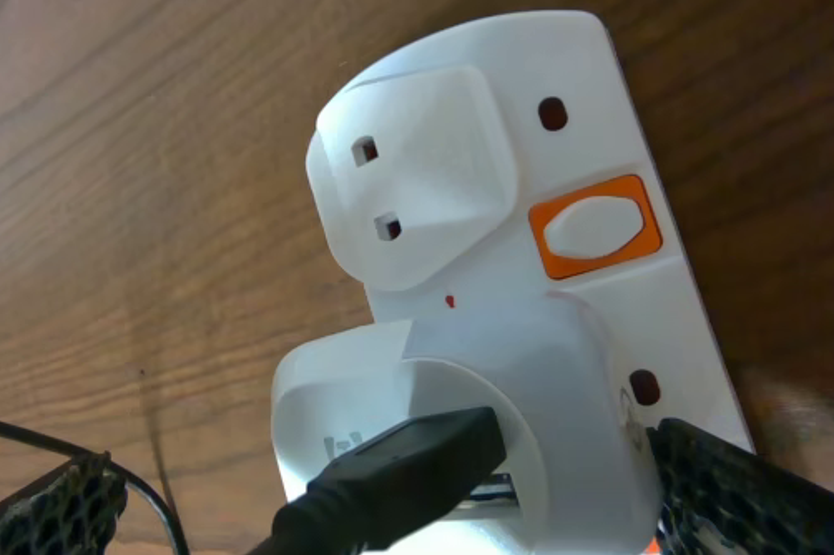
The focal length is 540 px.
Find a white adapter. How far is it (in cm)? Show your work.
Location: (487, 190)
Edges: (275, 388), (681, 246)
Size in the image = √((681 − 275)² + (388 − 246)²) = 430 px
Real size ≈ 8.2 cm
Distance from the camera = focal length × real size / size in the image = 540 × 8.2 / 430 = 10.3 cm
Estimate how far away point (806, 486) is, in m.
0.06
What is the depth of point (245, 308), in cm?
18.6
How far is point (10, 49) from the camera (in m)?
0.25
